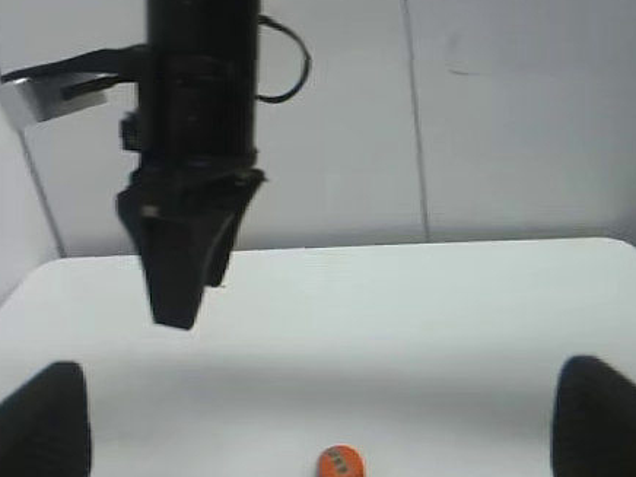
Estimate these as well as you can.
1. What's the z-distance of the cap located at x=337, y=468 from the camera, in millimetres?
About 470 millimetres.
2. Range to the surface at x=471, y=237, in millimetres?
About 742 millimetres.
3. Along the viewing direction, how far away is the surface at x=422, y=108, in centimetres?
About 68.2 centimetres.
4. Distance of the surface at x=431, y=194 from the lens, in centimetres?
About 72.7 centimetres.
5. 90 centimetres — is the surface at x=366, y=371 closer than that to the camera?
Yep.
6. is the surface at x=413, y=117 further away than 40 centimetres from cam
Yep.
